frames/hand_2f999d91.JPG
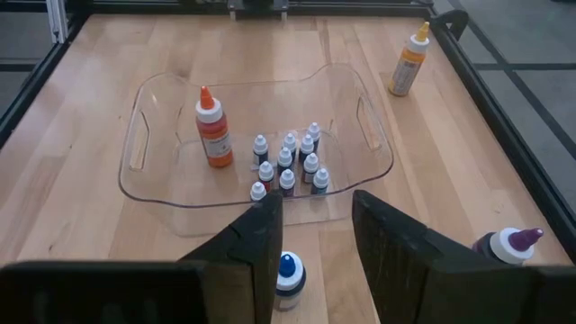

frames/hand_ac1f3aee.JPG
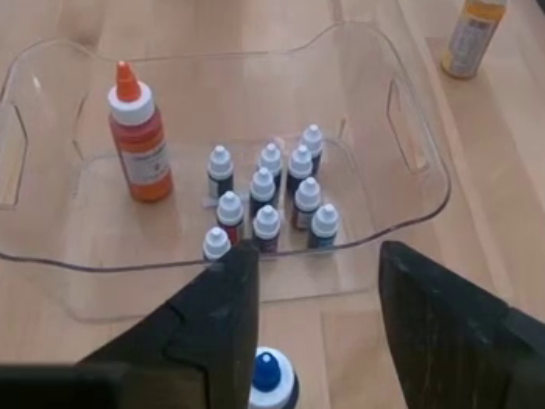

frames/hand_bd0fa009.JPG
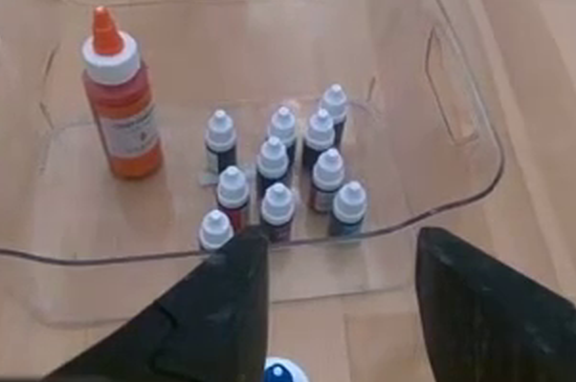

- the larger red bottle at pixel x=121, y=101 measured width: 33 millimetres
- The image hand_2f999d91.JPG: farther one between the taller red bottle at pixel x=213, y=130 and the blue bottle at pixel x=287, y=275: the taller red bottle
